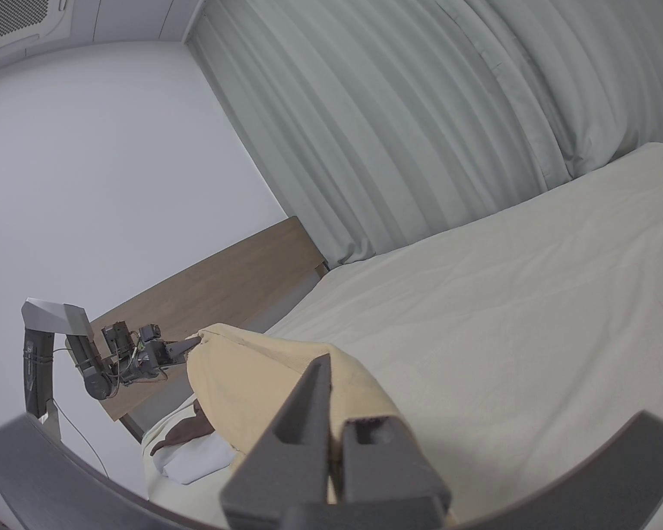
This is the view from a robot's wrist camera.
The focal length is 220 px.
**Question:** between pixel (266, 327) and pixel (489, 287) which is further from camera
**Answer:** pixel (266, 327)

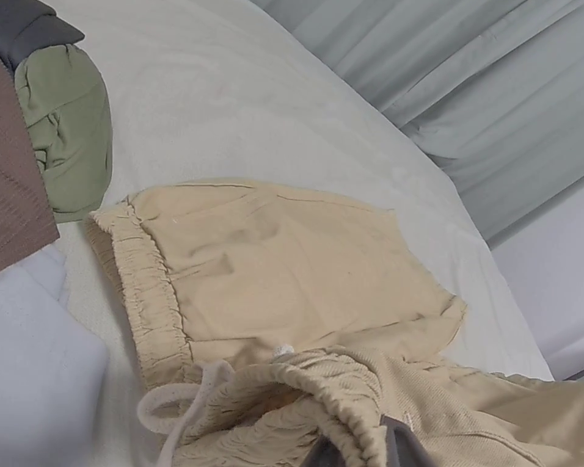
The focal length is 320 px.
**Question:** between pixel (193, 322) and pixel (476, 364) which is further from camera
**Answer:** pixel (476, 364)

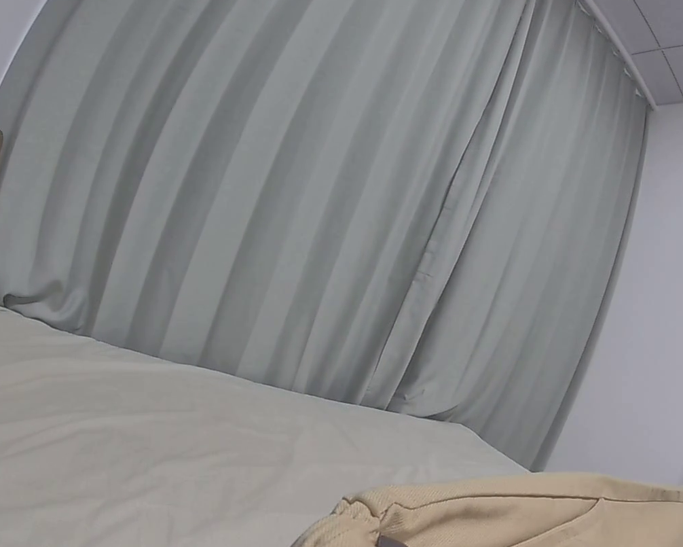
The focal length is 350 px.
**Question:** between pixel (77, 378) and pixel (103, 369) which is further from camera
**Answer:** pixel (103, 369)

